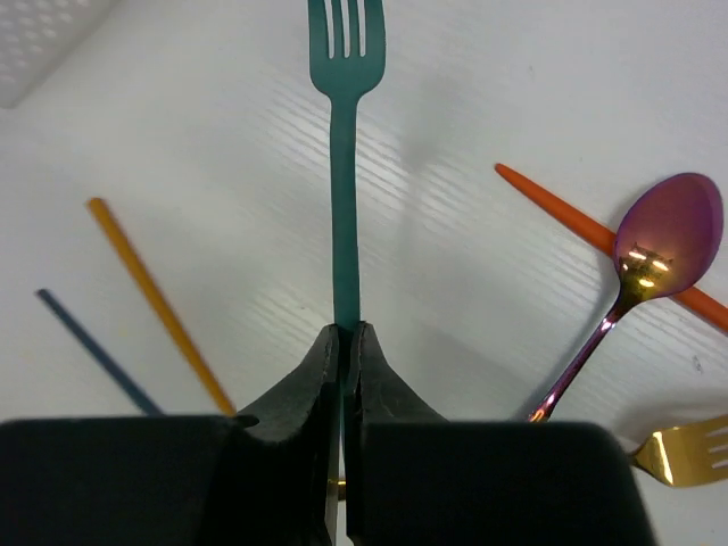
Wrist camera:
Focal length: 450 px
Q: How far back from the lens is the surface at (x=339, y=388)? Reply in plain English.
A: The depth at the surface at (x=339, y=388) is 0.096 m.
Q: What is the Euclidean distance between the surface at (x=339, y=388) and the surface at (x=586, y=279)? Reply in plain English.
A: Measured in 3D, the distance from the surface at (x=339, y=388) to the surface at (x=586, y=279) is 0.134 m.
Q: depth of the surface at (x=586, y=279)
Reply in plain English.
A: The camera sees the surface at (x=586, y=279) at a depth of 0.186 m.
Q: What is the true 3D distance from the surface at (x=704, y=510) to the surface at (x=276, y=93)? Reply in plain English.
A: A straight line from the surface at (x=704, y=510) to the surface at (x=276, y=93) would be 0.258 m long.
